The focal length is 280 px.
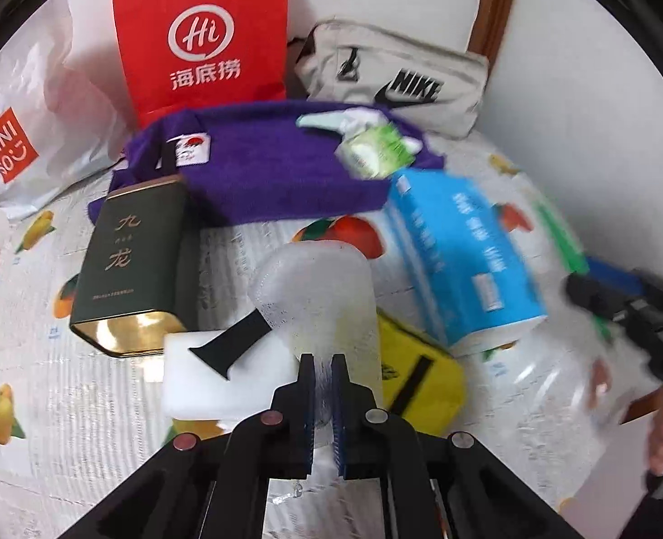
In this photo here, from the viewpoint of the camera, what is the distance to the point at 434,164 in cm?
27.6

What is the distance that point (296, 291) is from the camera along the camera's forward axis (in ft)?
0.49

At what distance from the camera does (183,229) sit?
0.550 feet

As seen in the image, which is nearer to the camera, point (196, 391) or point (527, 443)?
point (196, 391)

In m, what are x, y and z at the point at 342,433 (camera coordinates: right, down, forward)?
(0.004, 0.047, 0.070)

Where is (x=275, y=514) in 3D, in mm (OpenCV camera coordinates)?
(-32, 144, 115)

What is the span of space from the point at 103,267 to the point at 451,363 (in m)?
0.23

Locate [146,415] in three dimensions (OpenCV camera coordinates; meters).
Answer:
(-0.123, 0.095, 0.136)

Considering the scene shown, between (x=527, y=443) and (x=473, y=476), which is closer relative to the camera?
(x=473, y=476)

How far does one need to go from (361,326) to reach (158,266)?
12.1 cm

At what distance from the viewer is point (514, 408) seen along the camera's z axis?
16.8cm

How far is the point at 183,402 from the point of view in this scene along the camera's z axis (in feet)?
0.40

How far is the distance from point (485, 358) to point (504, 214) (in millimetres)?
214

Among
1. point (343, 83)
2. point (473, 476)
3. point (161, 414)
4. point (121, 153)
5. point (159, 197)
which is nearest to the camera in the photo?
point (473, 476)

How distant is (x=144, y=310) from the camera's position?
120mm

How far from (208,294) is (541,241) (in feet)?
1.31

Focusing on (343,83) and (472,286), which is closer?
(472,286)

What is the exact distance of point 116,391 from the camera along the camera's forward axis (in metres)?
0.14

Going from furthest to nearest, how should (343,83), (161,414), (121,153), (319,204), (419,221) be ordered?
(343,83) > (121,153) > (319,204) > (419,221) > (161,414)

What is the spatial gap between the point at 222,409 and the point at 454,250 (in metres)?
0.17

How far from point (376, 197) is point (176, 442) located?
0.24m

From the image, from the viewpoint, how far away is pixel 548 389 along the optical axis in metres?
0.18

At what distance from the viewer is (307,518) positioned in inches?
4.54
